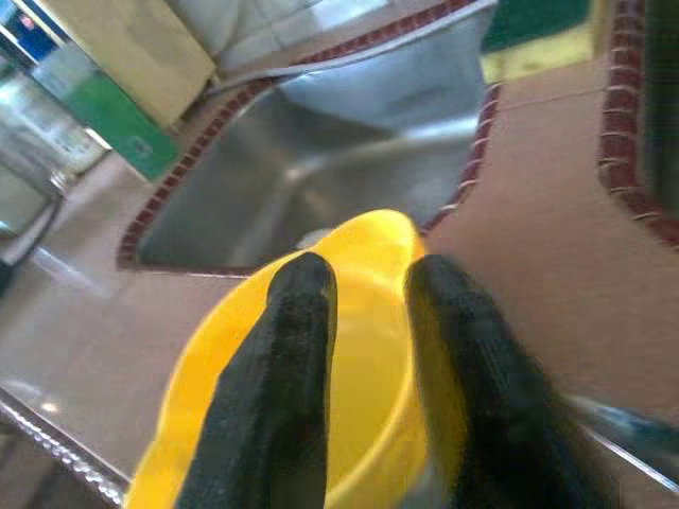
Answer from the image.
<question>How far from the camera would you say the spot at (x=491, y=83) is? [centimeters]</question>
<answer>29.6 centimeters.</answer>
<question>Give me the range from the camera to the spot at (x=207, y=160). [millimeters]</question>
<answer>567 millimeters.</answer>
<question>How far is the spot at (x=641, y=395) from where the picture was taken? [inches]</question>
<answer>5.5 inches.</answer>
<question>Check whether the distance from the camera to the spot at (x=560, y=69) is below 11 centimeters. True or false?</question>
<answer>False.</answer>
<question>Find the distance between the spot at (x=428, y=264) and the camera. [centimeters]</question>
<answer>9.6 centimeters.</answer>
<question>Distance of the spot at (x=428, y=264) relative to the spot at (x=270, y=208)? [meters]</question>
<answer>0.552 meters.</answer>
